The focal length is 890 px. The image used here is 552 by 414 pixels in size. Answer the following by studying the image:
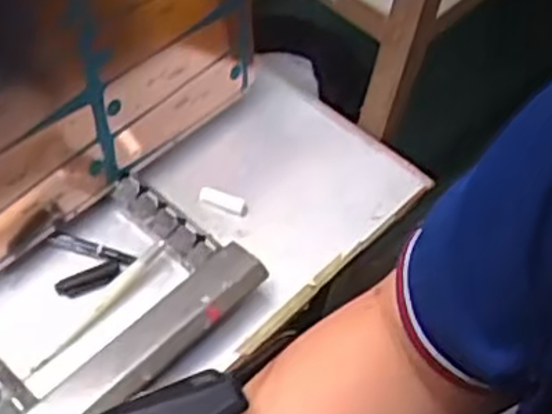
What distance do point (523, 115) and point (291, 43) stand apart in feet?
2.813

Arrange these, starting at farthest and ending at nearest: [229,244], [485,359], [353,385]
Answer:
[229,244]
[353,385]
[485,359]

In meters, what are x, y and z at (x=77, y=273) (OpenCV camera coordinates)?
(-0.140, 0.047, 0.625)

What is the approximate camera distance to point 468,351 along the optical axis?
1.228 feet

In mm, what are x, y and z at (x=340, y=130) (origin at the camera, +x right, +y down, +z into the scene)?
(52, -62, 727)

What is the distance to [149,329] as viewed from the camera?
582 mm

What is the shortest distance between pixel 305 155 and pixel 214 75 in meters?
0.097

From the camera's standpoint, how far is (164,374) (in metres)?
0.574

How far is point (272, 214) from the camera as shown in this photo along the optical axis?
2.222 feet

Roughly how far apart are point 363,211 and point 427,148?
702 millimetres

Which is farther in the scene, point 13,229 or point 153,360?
point 13,229

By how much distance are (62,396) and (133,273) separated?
4.26 inches

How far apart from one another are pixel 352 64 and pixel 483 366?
0.941 metres

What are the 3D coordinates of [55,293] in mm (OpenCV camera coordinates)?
(-153, 60, 616)

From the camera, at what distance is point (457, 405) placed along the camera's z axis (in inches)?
16.47

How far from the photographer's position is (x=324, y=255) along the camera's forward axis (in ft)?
2.164

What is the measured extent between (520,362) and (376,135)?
0.396m

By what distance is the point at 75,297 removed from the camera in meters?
0.619

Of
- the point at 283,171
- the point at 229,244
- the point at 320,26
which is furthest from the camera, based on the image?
the point at 320,26

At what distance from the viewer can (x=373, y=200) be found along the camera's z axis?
0.697m

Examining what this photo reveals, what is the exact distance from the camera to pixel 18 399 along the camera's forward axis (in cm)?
55.0

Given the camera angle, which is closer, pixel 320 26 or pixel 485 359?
pixel 485 359

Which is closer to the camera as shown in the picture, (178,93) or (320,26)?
(178,93)
